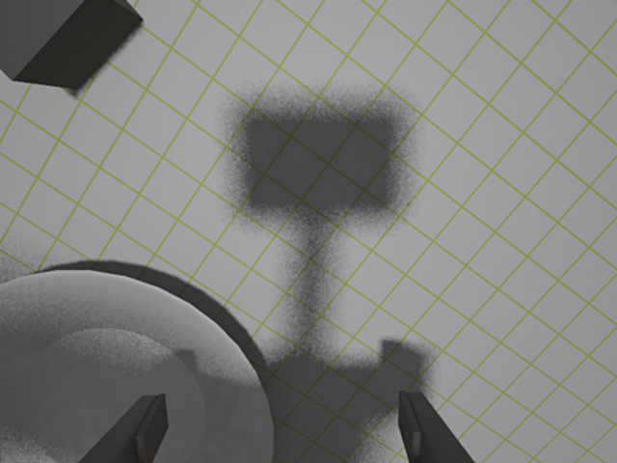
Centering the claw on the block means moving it 6.8cm left and 12.1cm up.
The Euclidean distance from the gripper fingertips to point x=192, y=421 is 7.7cm.
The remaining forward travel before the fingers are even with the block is 1.7cm.
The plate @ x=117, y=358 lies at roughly 19.4cm from the camera.
